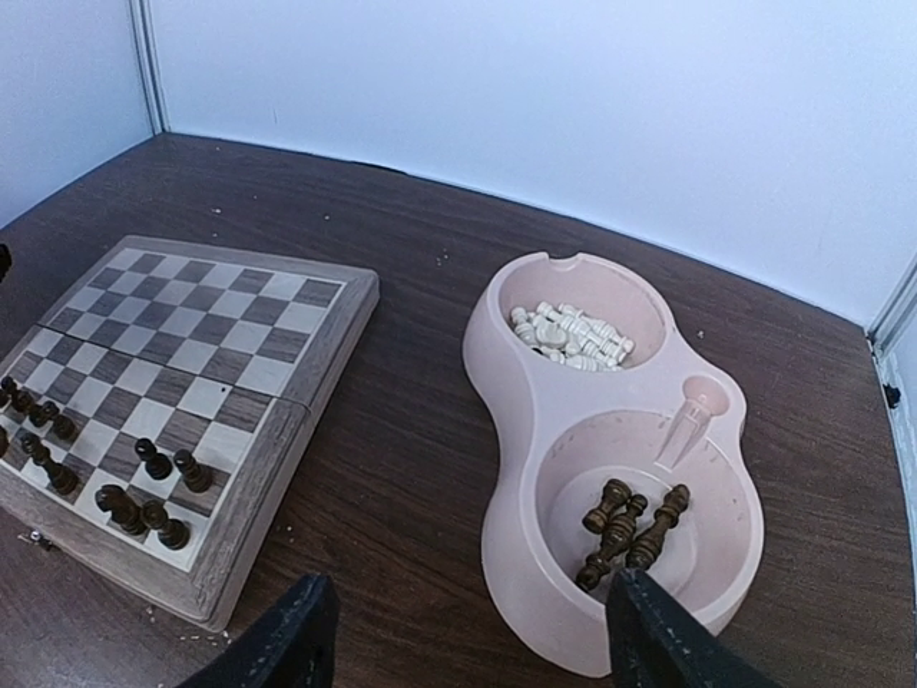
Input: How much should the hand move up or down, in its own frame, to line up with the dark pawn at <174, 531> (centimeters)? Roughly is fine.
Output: down by 9 cm
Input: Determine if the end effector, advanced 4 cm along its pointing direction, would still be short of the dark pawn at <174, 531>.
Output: yes
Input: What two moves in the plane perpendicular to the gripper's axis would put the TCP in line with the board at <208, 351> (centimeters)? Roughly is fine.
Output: left by 18 cm; down by 4 cm
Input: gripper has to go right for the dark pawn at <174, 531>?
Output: no
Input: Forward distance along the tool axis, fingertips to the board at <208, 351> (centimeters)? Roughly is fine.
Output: 22 cm
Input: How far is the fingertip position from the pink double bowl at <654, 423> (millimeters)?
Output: 209 mm
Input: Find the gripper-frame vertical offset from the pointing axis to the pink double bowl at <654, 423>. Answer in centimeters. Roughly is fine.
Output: down by 7 cm
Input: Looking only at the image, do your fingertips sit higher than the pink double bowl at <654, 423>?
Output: no
